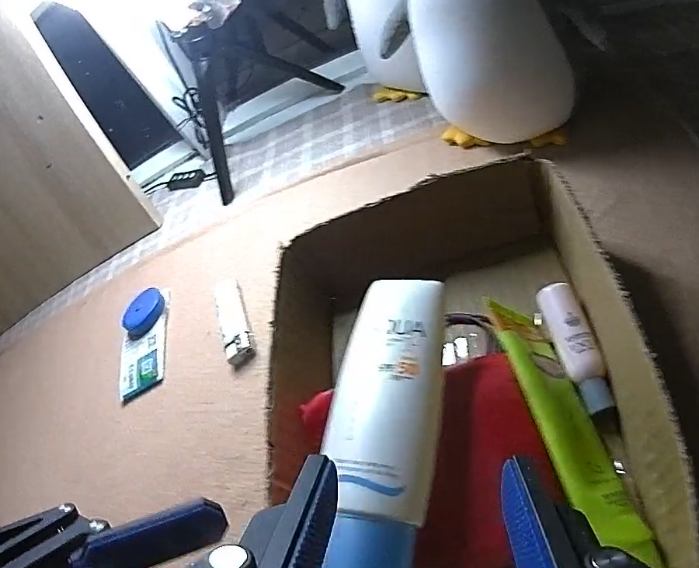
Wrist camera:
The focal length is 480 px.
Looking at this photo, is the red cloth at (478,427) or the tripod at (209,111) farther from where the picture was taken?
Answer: That's the tripod.
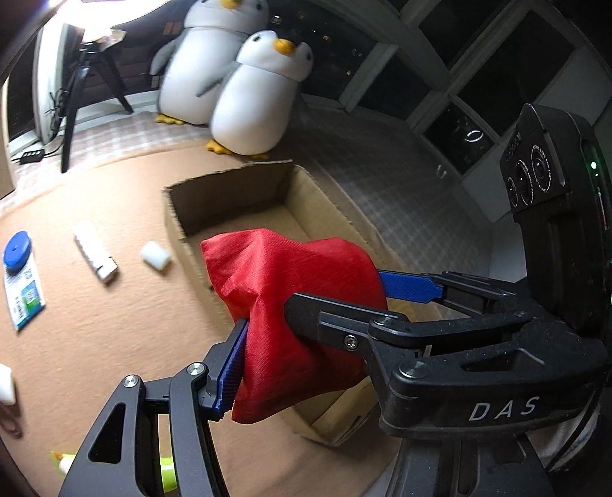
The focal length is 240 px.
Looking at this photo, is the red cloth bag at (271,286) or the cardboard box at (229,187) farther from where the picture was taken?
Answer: That's the cardboard box.
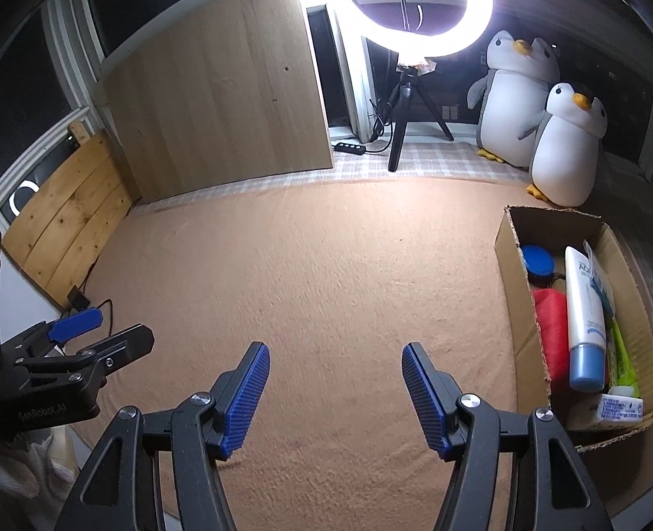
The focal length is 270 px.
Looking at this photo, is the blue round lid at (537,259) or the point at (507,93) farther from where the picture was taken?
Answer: That's the point at (507,93).
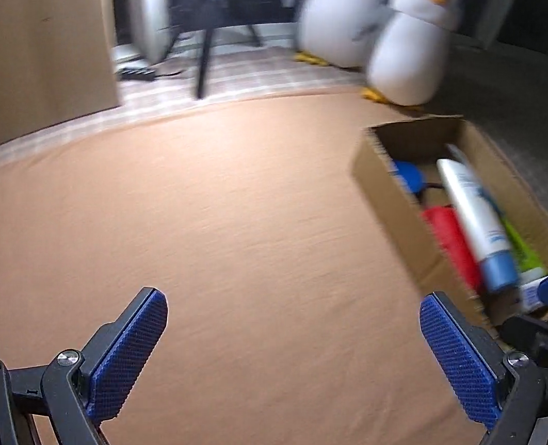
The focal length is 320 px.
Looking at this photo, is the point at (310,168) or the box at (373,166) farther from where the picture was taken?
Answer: That's the point at (310,168).
